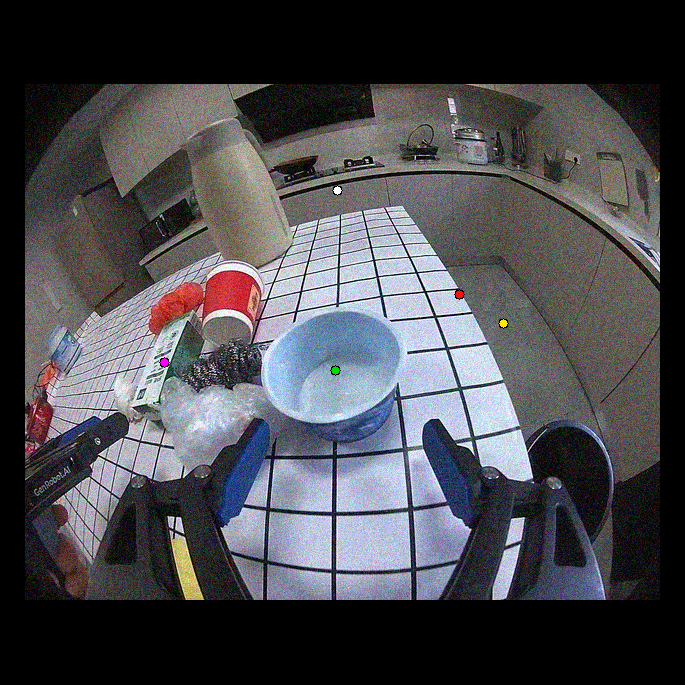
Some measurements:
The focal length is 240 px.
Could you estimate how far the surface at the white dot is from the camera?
126 cm.
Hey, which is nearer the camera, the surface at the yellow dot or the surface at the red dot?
The surface at the red dot.
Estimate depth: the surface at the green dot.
19 cm.
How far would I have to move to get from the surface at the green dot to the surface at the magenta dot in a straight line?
18 cm.
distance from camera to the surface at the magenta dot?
20 cm.
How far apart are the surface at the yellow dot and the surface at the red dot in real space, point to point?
136 cm.
